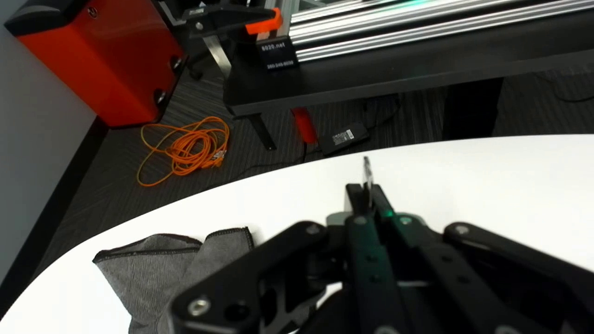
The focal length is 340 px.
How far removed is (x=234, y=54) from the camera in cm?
42.5

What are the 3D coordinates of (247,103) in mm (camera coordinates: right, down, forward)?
(-57, -71, 371)

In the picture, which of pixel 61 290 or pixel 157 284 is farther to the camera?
pixel 61 290

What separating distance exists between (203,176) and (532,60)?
1343mm

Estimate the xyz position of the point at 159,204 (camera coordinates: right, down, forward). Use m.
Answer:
(-0.599, 0.154, 1.460)

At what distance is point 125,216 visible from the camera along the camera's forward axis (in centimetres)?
146.9

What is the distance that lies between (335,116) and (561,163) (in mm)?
1207

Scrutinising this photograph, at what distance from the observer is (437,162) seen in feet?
1.20

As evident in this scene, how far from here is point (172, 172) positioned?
1.54m

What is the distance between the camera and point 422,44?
1.144 ft

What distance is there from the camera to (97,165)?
1.72 metres

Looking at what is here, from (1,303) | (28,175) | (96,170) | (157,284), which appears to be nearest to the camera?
(157,284)

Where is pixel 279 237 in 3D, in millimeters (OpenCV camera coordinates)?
(-7, 24, 117)

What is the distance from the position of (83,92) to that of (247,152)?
0.88 meters

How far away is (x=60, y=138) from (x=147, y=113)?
1.296 ft

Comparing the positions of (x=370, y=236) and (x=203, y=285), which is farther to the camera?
(x=370, y=236)

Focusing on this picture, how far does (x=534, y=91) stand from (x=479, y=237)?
54.26 inches

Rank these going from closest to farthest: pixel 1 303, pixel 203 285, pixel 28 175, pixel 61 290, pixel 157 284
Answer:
pixel 203 285, pixel 157 284, pixel 61 290, pixel 1 303, pixel 28 175

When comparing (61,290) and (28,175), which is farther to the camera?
(28,175)

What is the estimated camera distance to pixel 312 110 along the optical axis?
1570mm

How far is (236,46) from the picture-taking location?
0.42m

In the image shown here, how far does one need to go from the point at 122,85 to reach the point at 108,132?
1.295 feet

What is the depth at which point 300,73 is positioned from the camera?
1.235 ft
